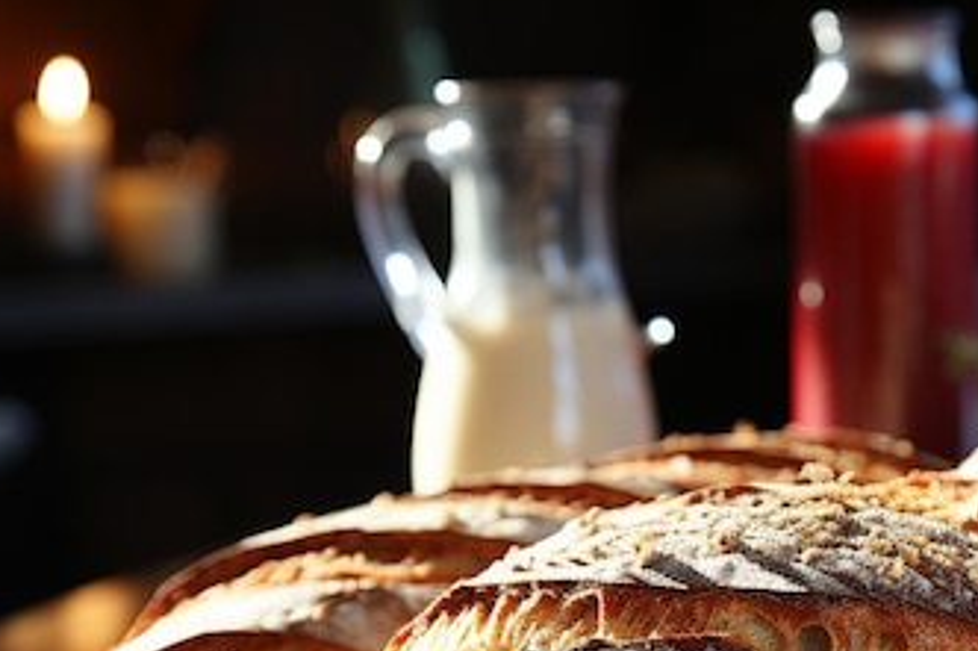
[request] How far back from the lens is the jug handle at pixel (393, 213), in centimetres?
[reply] It's roughly 125.2 cm from the lens.
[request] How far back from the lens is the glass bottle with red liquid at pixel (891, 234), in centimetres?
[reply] It's roughly 129.0 cm from the lens.
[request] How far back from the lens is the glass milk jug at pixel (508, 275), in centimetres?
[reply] It's roughly 122.0 cm from the lens.
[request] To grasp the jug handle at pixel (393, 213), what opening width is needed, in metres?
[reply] Around 0.033 m, I'd say.
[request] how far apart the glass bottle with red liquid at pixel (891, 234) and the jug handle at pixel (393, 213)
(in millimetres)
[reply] approx 173 mm
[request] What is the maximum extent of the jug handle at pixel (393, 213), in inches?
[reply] Somewhere around 3.2 in.
